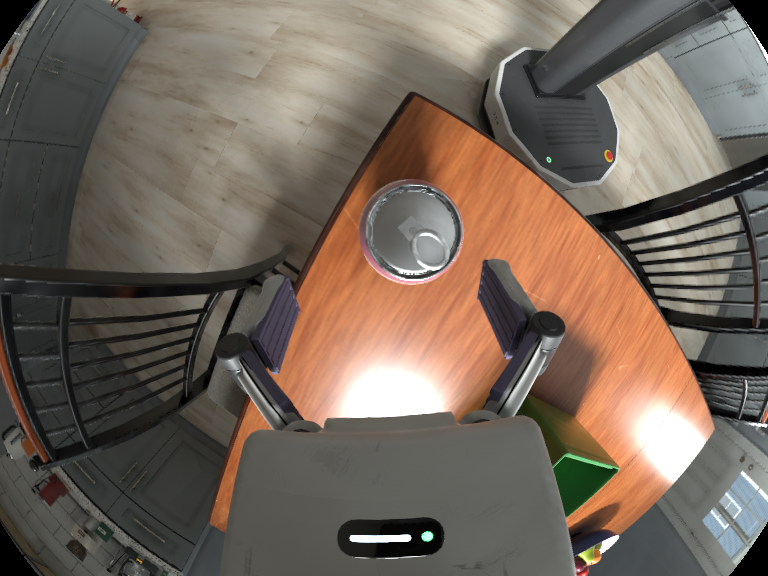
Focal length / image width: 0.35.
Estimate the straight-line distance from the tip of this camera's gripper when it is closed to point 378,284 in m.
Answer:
0.135

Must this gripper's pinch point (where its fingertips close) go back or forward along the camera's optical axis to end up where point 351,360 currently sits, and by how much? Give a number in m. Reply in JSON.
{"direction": "forward", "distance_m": 0.154}

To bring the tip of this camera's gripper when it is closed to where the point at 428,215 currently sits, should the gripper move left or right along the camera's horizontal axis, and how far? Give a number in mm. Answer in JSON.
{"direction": "right", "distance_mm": 24}

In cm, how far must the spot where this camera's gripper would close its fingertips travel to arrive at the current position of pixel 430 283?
14.1

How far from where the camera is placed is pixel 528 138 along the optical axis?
0.678 metres

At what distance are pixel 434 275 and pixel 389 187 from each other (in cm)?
5.8

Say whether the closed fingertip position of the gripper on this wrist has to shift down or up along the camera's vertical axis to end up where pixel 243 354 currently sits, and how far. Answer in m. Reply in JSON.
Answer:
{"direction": "down", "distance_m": 0.026}

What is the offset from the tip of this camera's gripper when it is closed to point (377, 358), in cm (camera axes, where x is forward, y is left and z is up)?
(15.3, 0.8, -7.8)

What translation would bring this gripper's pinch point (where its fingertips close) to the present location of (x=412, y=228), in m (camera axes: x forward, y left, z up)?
(0.012, -0.015, 0.032)

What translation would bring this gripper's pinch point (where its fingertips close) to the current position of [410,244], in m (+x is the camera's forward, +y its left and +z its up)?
(0.014, -0.014, 0.023)

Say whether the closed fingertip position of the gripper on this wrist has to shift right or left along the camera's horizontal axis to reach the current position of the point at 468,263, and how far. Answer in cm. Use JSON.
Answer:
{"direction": "right", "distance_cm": 8.4}

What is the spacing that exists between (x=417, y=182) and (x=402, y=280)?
0.059 m

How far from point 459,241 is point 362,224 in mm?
57

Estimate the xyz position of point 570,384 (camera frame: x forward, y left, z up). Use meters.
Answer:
(0.297, -0.258, -0.134)

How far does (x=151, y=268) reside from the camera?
105.0 centimetres

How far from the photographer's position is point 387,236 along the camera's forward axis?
0.495 ft

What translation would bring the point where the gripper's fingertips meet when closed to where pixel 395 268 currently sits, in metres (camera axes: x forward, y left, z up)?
(0.019, -0.005, 0.010)

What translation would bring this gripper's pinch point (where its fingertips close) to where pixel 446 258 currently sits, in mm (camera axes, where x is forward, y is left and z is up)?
(14, -34, 15)

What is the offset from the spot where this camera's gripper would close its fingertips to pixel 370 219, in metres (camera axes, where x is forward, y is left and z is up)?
(0.014, 0.009, 0.038)

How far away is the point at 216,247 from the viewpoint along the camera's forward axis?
1.024 meters
